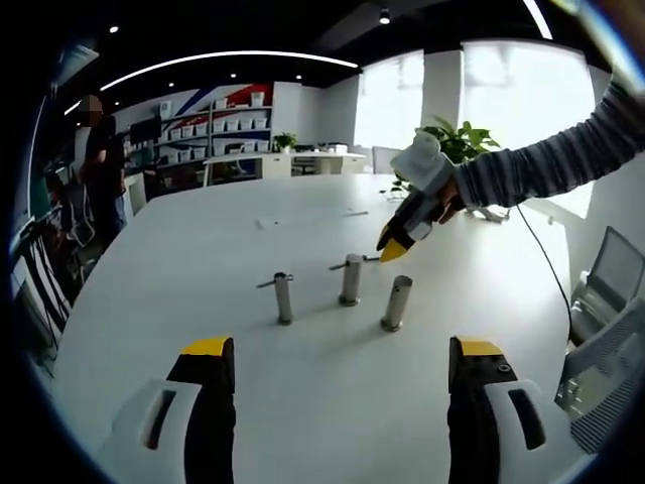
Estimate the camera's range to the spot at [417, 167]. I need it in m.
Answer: Its depth is about 0.253 m.
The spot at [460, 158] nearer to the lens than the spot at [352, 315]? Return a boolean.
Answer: False
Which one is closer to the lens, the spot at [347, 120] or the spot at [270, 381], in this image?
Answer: The spot at [270, 381] is nearer.
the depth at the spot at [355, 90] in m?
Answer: Depth: 3.828 m.
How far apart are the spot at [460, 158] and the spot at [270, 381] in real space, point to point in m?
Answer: Around 0.845 m.
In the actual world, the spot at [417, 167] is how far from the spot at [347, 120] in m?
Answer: Approximately 4.946 m.
